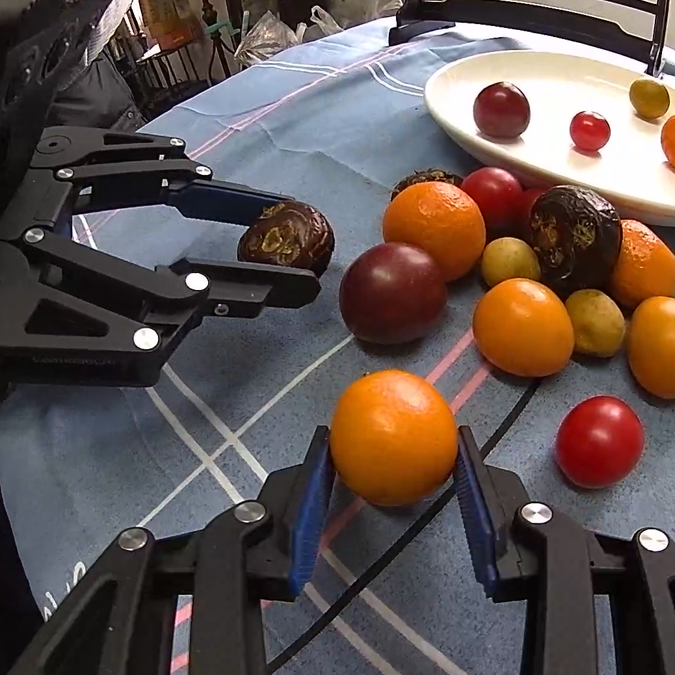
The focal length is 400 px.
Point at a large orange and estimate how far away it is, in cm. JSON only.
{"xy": [393, 432], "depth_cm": 10.1}
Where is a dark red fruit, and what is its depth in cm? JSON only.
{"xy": [393, 291], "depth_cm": 14.1}
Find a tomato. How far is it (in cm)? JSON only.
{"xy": [599, 440], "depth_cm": 10.8}
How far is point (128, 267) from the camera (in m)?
0.102
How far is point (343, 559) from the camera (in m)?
0.115
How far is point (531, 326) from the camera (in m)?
0.133
